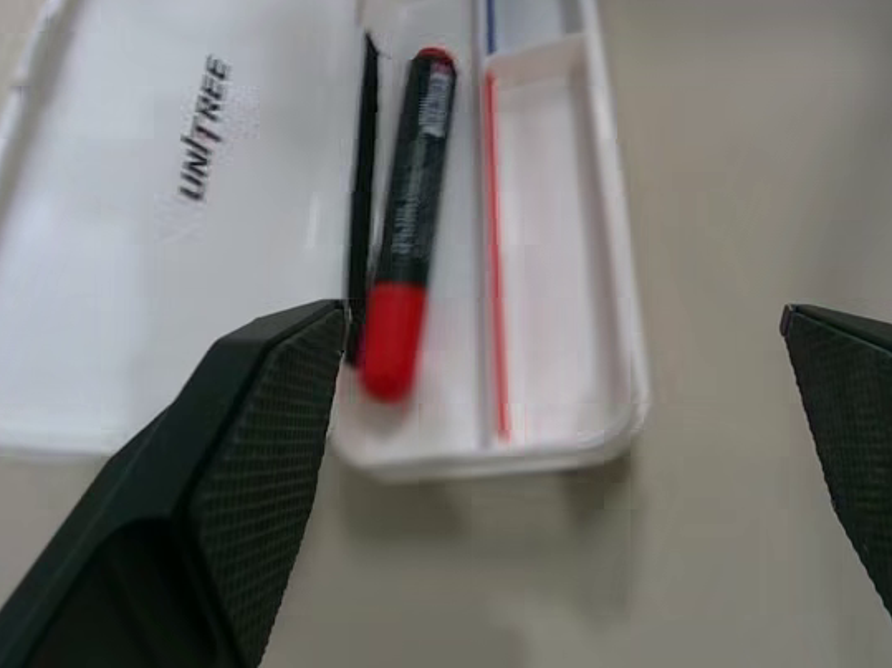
1. Find a red marker and give the pixel.
402,242
